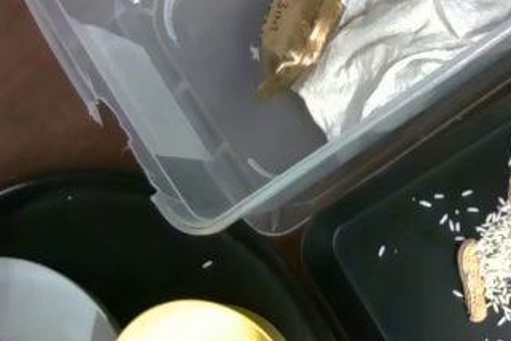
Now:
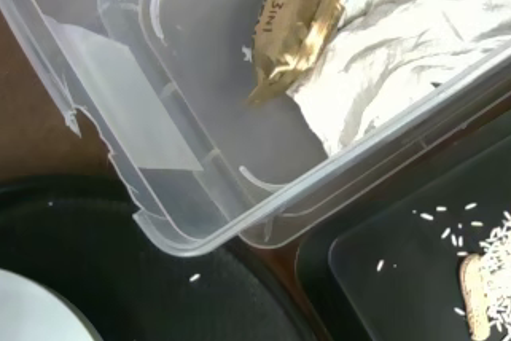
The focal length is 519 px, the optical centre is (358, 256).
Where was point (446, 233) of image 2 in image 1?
[444, 219]
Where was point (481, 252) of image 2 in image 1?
[477, 237]
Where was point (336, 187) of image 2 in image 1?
[339, 177]
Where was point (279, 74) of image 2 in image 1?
[285, 69]
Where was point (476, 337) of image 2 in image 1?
[474, 318]
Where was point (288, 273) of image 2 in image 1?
[295, 259]
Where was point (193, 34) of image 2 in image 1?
[204, 35]
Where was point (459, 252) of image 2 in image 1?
[456, 237]
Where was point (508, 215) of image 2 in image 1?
[502, 201]
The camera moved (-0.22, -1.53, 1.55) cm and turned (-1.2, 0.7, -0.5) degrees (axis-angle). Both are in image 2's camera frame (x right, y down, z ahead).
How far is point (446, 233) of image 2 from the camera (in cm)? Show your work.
Same point in image 1: (444, 219)
Lens distortion: small
Corrected for the turn = (444, 219) rotated by (1.2, -0.7, 0.5) degrees = (438, 209)
Shift in y = 209 - 233 = -24 px
Pixels from centre = 209 - 256 = -47 px
Depth = (focal length × move down - pixels from centre × move ahead) / shift = (519 × (-1.53) - (-47) × 1.55) / (-24) = (-794.07 - (-72.85)) / (-24) = -721.22 / (-24) = 30.1 cm
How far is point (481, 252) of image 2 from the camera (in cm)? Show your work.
Same point in image 1: (477, 237)
Lens distortion: small
Corrected for the turn = (477, 237) rotated by (1.2, -0.7, 0.5) degrees = (471, 227)
Shift in y = 227 - 252 = -25 px
Pixels from centre = 227 - 256 = -29 px
Depth = (focal length × move down - pixels from centre × move ahead) / shift = (519 × (-1.53) - (-29) × 1.55) / (-25) = (-794.07 - (-44.95)) / (-25) = -749.12 / (-25) = 30.0 cm
